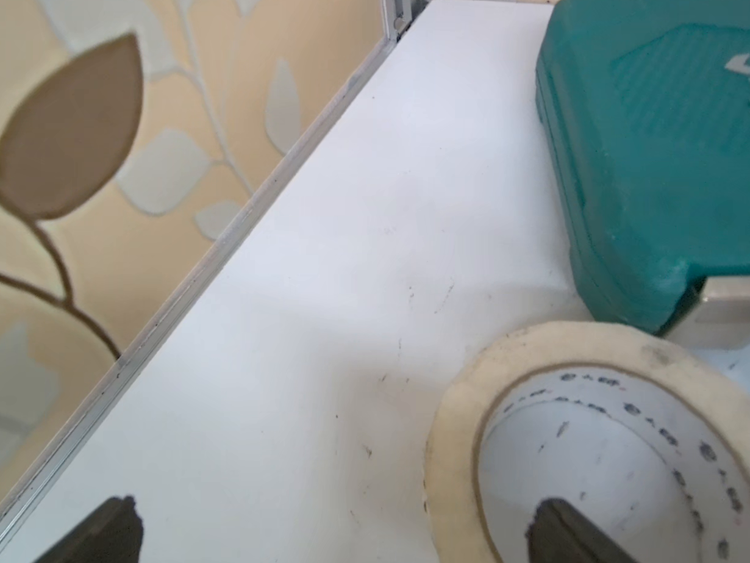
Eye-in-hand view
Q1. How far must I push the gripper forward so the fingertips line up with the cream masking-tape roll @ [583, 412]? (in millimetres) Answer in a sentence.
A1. Depth-wise, along the approach, the cream masking-tape roll @ [583, 412] lies in front of the fingers by 69 millimetres.

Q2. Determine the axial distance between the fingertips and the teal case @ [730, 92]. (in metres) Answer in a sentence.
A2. The forward offset of the teal case @ [730, 92] from the gripper's fingertips along the gripper's pointing direction is 0.13 metres.

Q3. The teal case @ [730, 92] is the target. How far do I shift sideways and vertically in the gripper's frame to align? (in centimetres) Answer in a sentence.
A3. In the gripper frame, pointing the fingers straight at the teal case @ [730, 92] calls for a shift of 17 centimetres to the right and 8 centimetres up.

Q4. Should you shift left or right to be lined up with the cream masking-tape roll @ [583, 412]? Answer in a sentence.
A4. In the photo, the cream masking-tape roll @ [583, 412] is found to the right of the gripper.

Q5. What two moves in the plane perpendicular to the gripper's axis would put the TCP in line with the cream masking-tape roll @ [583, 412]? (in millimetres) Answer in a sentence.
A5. To center the cream masking-tape roll @ [583, 412] on the tool axis, the gripper moves 105 millimetres to the right and 34 millimetres down.

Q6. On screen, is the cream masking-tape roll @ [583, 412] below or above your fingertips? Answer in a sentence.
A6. The cream masking-tape roll @ [583, 412] appears above the fingertips in the 2D image.

